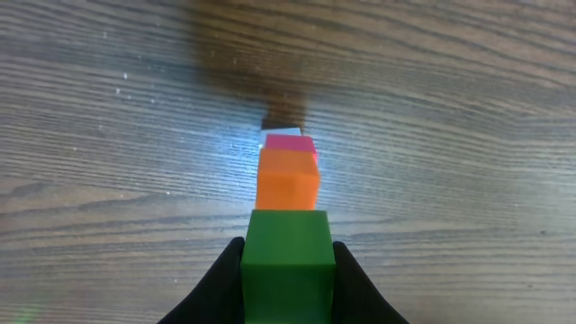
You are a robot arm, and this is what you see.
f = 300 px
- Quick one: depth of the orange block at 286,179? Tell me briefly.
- Close to 12.5 centimetres.
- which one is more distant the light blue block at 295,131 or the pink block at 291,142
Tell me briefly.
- The more distant is the light blue block.
